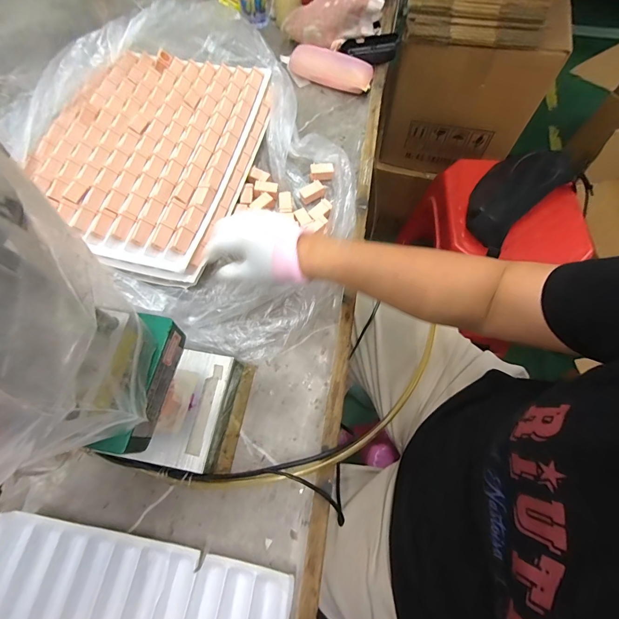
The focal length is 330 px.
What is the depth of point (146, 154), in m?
0.484
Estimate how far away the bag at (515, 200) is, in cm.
67.6
